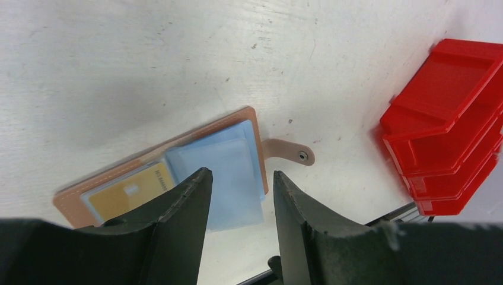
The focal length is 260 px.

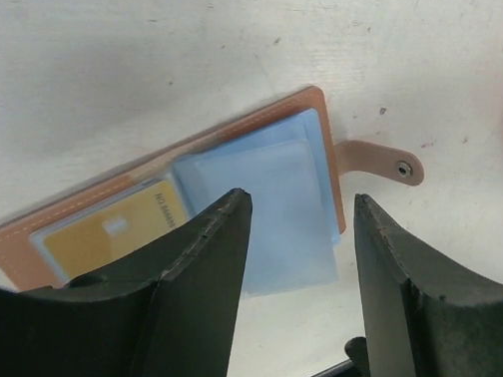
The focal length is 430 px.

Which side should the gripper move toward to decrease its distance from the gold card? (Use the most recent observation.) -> Left.
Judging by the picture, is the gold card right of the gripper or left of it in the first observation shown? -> Left.
